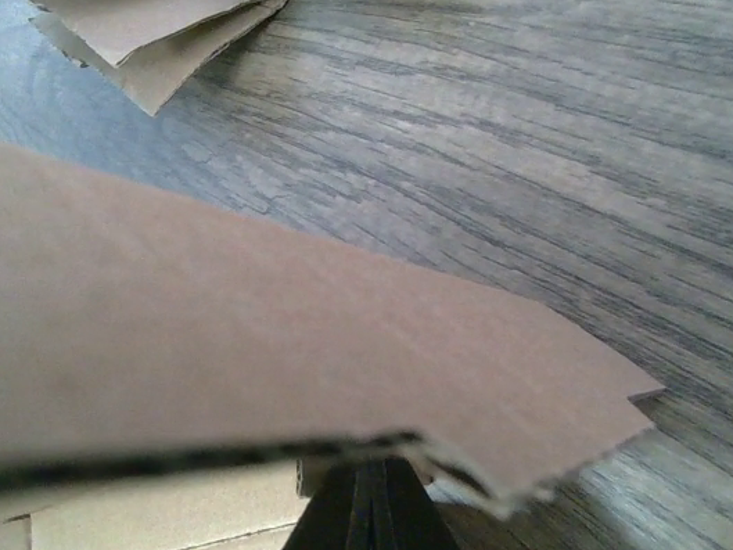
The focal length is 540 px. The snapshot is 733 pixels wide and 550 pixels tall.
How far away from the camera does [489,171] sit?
0.13 m

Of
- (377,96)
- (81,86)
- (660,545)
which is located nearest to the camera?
(660,545)

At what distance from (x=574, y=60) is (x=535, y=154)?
2.2 centimetres

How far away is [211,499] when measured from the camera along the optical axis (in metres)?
0.16

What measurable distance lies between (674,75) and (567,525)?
88mm

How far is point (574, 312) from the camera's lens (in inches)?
4.21

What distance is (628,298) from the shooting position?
0.333 feet

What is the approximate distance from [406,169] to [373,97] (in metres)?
0.03

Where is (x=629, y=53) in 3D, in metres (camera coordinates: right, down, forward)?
(0.054, -0.045, 0.112)

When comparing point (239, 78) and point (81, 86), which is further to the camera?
point (81, 86)

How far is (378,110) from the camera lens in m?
0.15

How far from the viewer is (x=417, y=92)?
0.14 metres

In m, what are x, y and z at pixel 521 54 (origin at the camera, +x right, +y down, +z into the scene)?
(0.036, -0.052, 0.128)

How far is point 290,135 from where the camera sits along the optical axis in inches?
6.87

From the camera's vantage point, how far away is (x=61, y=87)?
1.045 ft

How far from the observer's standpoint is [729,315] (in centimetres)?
9.1

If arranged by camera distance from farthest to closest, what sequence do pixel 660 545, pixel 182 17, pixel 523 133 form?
pixel 182 17 > pixel 523 133 > pixel 660 545

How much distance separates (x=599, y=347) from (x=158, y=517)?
0.15 meters

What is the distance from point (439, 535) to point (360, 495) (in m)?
0.02

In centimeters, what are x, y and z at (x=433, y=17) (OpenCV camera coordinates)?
(1.8, -7.0, 14.8)

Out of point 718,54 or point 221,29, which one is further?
point 221,29

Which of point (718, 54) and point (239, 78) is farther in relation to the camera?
point (239, 78)

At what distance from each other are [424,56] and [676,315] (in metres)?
0.09
